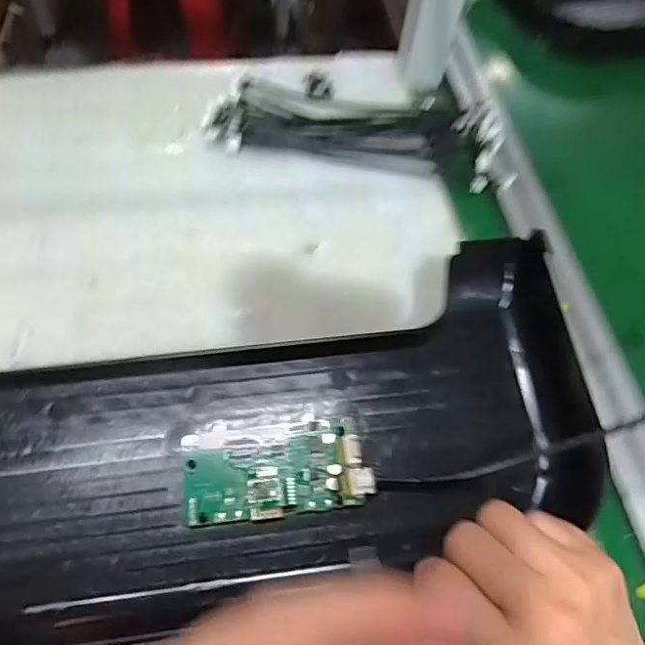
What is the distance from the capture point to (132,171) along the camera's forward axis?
0.458m

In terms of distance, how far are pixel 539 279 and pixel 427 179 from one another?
0.198 m

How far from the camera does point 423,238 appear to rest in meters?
0.437

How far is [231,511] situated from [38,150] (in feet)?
1.181

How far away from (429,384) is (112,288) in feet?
0.763

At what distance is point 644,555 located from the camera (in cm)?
33.0

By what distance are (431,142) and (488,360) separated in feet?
0.862

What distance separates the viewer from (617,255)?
723mm

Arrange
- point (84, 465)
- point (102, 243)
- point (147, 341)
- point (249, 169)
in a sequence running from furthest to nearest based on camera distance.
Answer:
point (249, 169), point (102, 243), point (147, 341), point (84, 465)

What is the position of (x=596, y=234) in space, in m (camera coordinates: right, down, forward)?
(0.376, -0.121, 0.752)

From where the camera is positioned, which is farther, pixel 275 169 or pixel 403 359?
pixel 275 169

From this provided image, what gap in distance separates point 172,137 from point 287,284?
18.9 cm

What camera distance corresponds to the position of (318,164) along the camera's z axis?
478 millimetres

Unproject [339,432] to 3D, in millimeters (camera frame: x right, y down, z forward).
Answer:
(10, 62, 308)

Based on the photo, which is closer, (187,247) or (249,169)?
(187,247)

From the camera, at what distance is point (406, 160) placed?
1.634 ft

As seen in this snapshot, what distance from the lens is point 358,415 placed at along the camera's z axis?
1.031ft

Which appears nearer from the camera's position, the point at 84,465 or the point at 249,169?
the point at 84,465

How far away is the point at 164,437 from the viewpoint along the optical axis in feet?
0.998

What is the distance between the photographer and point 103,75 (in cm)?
52.8

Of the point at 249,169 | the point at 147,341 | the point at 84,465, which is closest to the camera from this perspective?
the point at 84,465

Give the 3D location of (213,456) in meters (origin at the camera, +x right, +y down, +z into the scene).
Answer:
(-0.060, 0.074, 0.298)

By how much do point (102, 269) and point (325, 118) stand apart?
0.806 feet
